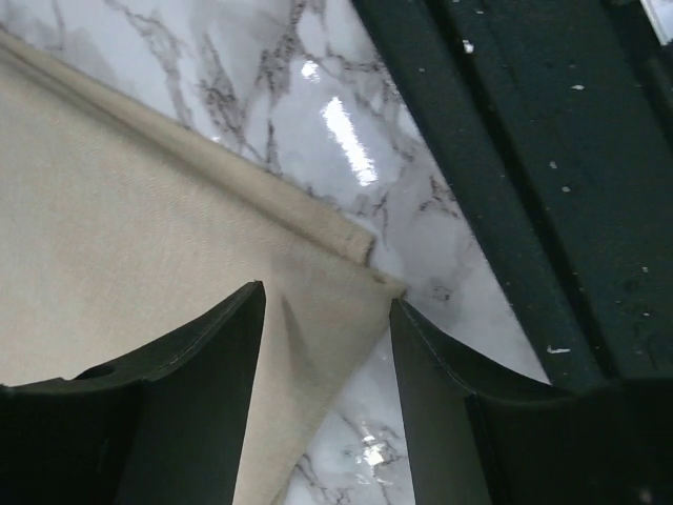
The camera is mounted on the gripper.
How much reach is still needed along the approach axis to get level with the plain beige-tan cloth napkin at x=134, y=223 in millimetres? around 52 millimetres
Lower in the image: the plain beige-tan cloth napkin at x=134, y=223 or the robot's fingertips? the robot's fingertips
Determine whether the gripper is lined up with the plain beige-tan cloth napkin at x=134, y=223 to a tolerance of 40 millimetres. nope
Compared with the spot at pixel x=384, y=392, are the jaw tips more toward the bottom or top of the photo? top
